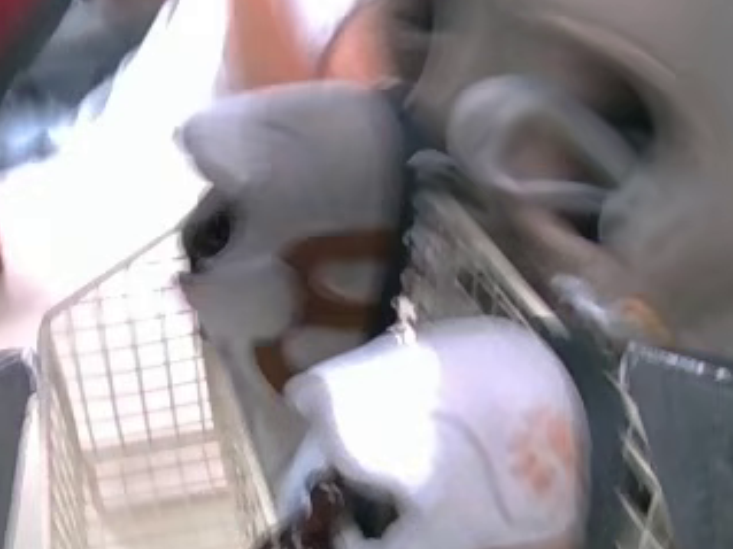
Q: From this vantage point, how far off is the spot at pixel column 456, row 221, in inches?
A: 10.7 in
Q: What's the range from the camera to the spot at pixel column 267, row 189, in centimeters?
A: 24.4 cm
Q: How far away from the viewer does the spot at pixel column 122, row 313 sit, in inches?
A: 14.9 in
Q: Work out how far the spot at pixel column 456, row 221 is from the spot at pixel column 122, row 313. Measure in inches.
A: 6.8 in
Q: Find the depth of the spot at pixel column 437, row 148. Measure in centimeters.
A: 26.0 cm
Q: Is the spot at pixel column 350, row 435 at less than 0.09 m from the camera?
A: No
